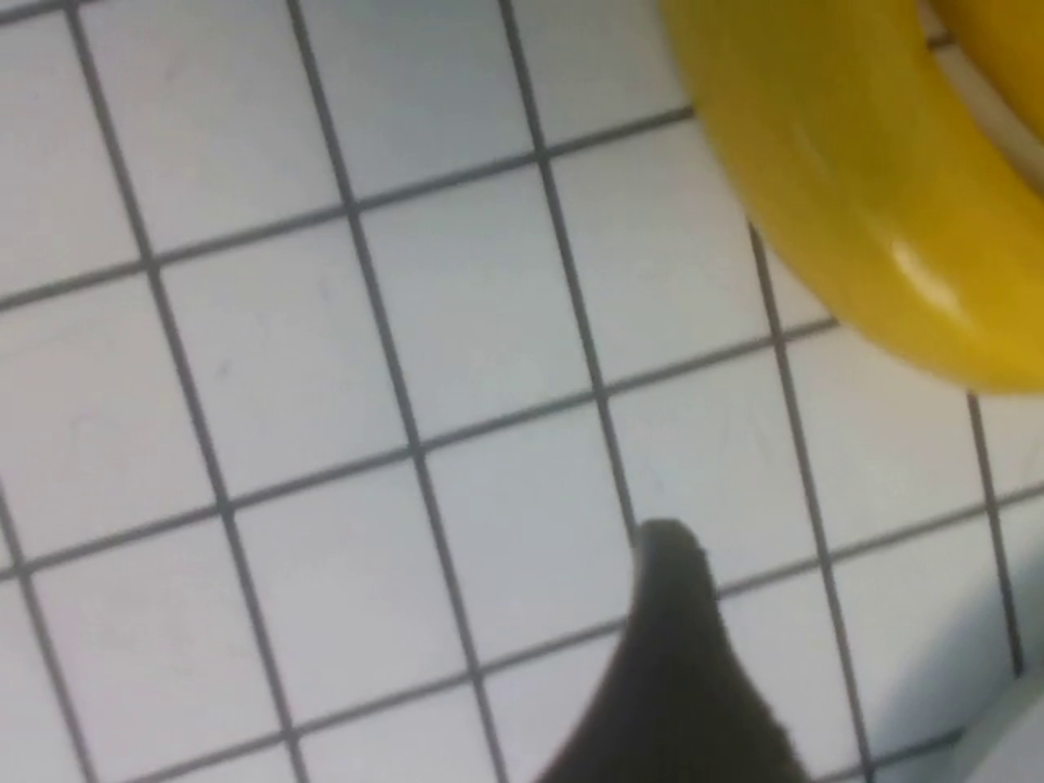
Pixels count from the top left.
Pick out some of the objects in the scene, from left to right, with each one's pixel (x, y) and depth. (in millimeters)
yellow banana: [834, 124], 168 mm
yellow banana: [1005, 38], 177 mm
white round object: [1007, 746], 229 mm

